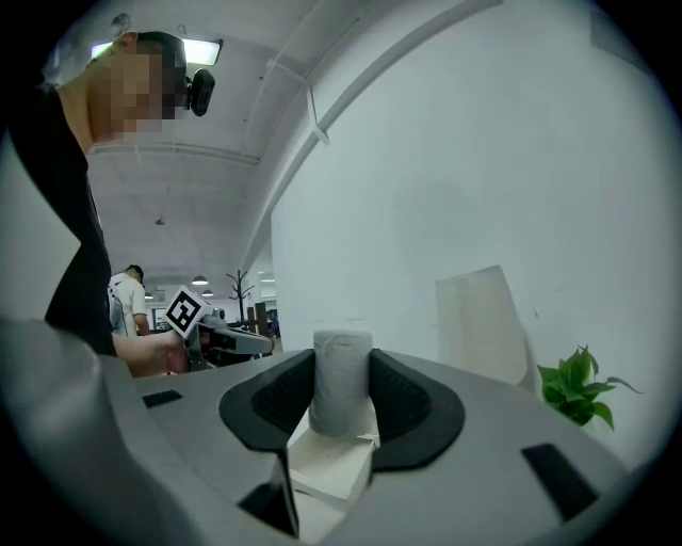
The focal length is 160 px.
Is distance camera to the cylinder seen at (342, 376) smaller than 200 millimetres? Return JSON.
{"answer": true}
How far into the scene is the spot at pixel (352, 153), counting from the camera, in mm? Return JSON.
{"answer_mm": 641}
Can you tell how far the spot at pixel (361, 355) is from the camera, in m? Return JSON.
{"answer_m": 0.099}
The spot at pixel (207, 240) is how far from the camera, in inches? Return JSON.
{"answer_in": 169.0}
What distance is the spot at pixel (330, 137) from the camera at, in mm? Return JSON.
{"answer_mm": 772}
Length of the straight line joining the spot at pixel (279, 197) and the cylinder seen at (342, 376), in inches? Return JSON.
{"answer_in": 64.0}
